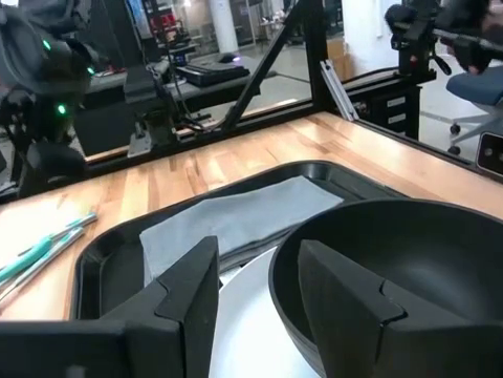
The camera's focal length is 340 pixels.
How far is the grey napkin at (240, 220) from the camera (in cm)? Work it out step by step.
Real span ≈ 23.1 cm
Edge pixels: (144, 252), (328, 192)
Span in the image = √((328 - 144)² + (252 - 192)²) = 194 px
Distance = focal length · real span / span in the image = 340 · 23.1 / 194 = 40.5 cm
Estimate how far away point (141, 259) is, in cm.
39.7
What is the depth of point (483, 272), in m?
0.215
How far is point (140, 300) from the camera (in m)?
0.065
